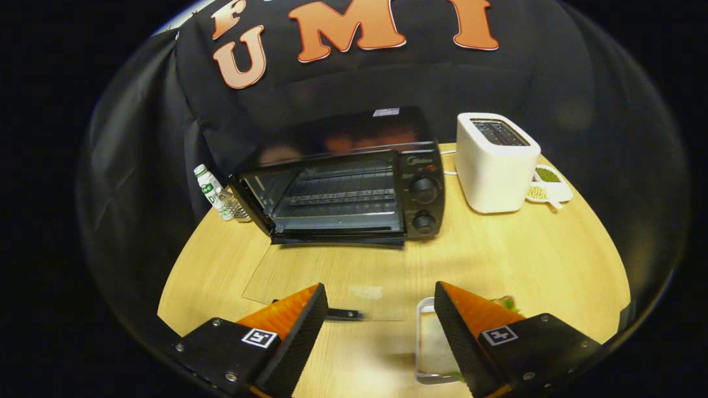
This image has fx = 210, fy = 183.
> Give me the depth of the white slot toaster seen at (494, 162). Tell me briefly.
27cm or so.
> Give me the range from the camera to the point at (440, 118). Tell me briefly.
Somewhere near 59cm.
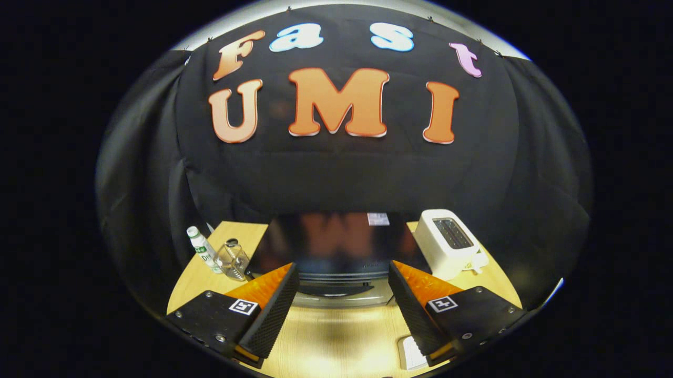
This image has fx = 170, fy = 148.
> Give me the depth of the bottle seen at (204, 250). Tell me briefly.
32cm or so.
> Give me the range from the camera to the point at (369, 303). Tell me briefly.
Somewhere near 31cm.
